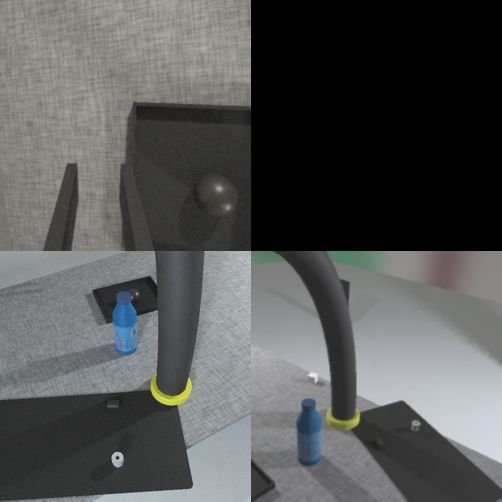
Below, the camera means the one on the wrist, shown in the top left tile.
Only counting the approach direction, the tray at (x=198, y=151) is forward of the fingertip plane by 12 cm.
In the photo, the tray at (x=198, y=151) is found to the right of the gripper.
